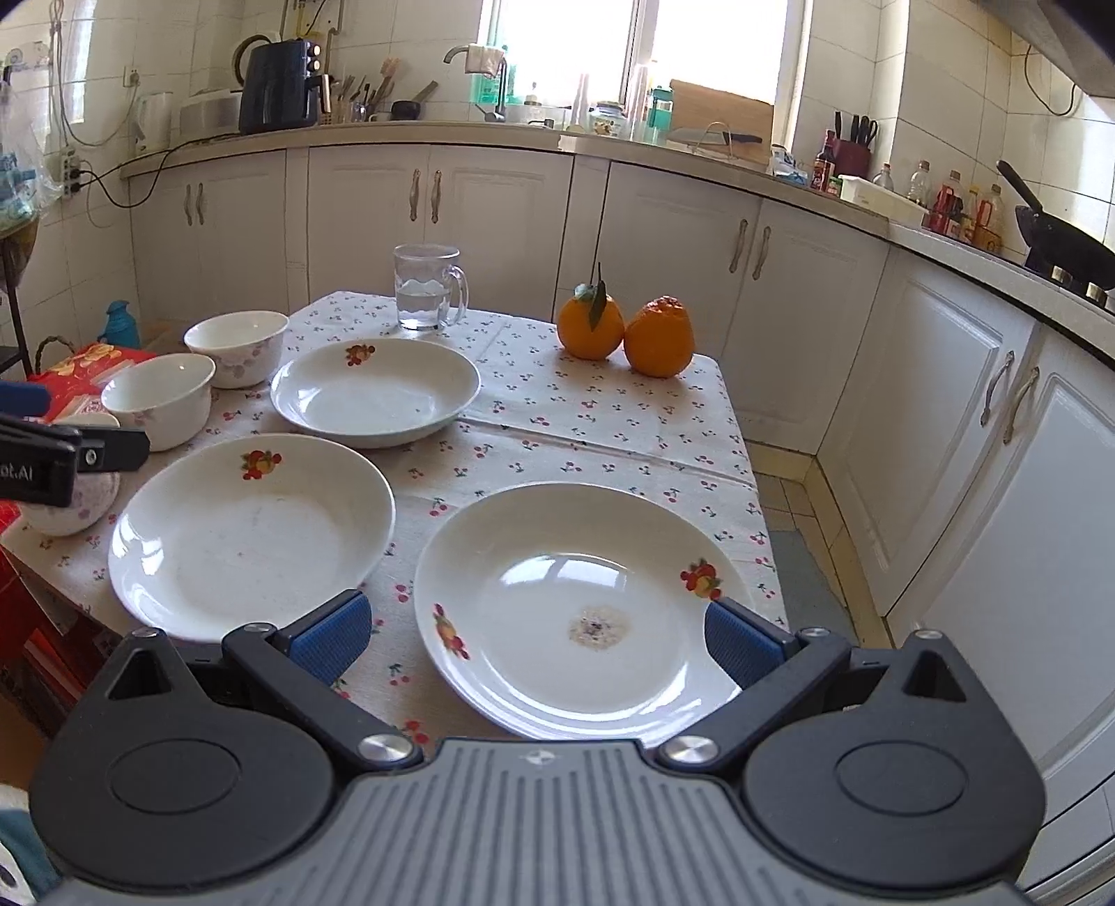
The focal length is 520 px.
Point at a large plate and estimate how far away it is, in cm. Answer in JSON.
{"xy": [261, 527], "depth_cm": 30.0}
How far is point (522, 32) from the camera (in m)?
1.32
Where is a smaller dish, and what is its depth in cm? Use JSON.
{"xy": [377, 391], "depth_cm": 47.2}
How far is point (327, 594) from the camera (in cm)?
26.7
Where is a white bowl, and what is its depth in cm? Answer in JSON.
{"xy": [172, 413], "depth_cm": 32.8}
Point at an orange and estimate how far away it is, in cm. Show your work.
Pixel: (660, 334)
Edge pixels: (650, 301), (665, 377)
Apparent size = sqrt((665 - 650)^2 + (377 - 301)^2) = 77 px
Actual size ≈ 8.8 cm
Depth = focal length * actual size / apparent size = 520 * 8.8 / 77 = 59.4 cm
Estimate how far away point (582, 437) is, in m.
0.46
